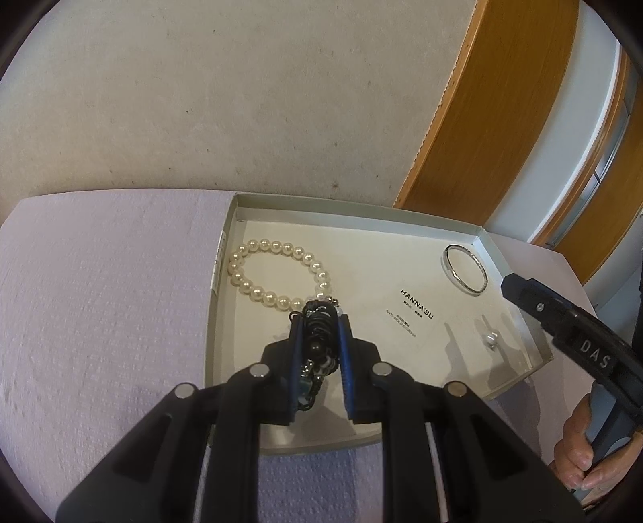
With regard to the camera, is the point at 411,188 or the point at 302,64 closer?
the point at 302,64

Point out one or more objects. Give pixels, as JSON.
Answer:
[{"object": "pearl bracelet", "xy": [277, 278]}, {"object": "dark beaded bracelet", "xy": [318, 342]}]

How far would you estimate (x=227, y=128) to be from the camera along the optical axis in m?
0.21

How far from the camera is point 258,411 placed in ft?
0.20

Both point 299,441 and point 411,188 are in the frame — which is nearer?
point 299,441

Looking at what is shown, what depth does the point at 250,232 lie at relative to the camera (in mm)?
206

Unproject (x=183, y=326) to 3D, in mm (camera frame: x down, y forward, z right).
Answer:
(41, 140, -90)

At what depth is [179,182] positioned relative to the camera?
243 mm

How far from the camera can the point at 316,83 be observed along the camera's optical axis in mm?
184

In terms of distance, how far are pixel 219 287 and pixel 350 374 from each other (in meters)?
0.10

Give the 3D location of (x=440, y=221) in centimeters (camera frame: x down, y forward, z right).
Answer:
(-4.7, 25.3, 13.6)

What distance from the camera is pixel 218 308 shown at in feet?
0.48

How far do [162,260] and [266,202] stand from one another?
10.2cm

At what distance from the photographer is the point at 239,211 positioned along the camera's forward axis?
20.5 centimetres

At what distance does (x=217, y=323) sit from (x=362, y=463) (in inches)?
4.83

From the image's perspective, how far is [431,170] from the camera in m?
0.25

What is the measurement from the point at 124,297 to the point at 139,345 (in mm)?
42

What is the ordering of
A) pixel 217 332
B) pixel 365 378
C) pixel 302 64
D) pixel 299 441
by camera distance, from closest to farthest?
pixel 365 378 < pixel 299 441 < pixel 217 332 < pixel 302 64
